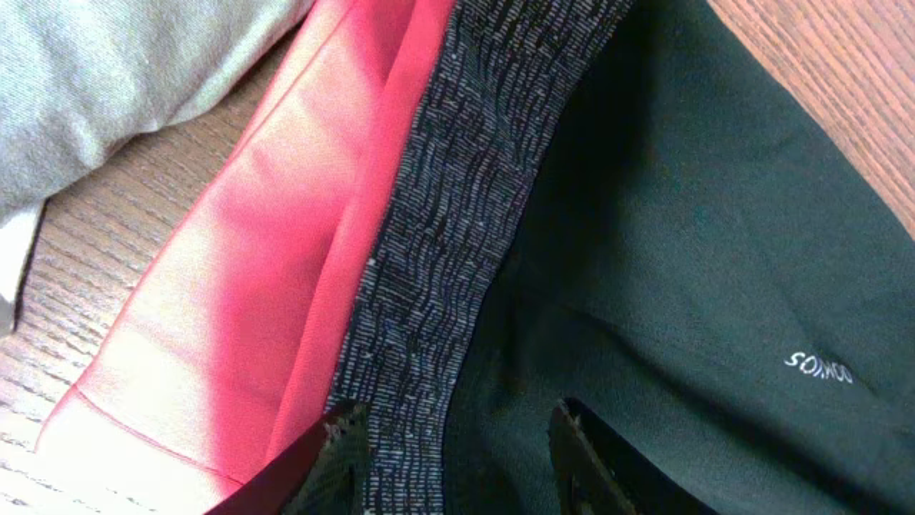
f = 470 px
Aligning the TCP with the black garment near (709, 259) requires a shift to the right.
The along-axis distance from the fingertips to the black garment near (709, 259) works out to 8.6cm.
